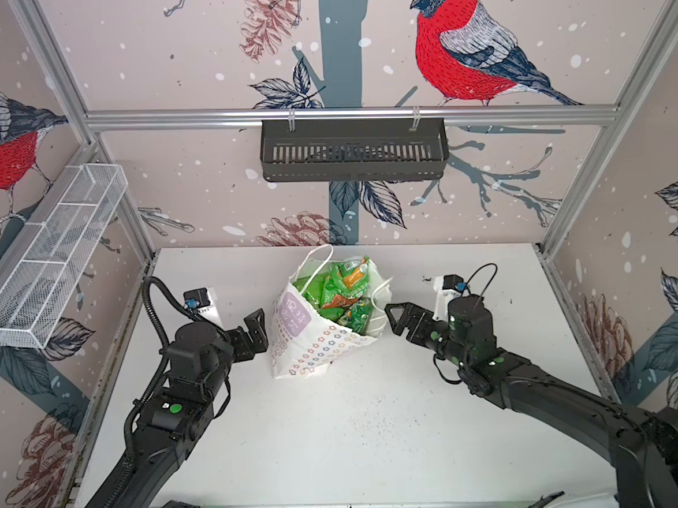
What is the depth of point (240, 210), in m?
1.168
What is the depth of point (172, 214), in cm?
117.3
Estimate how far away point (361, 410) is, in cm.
92.1
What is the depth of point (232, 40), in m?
0.851
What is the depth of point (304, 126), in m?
0.938
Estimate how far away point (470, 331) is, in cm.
65.7
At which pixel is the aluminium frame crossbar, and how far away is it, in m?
(100, 118), 0.935 m
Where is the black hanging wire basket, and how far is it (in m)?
(320, 150), 1.076 m
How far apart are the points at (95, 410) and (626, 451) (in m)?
1.012
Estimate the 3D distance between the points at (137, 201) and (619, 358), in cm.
126.4
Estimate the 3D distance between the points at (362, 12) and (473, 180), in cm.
49.6
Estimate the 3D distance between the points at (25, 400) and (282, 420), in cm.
49.0
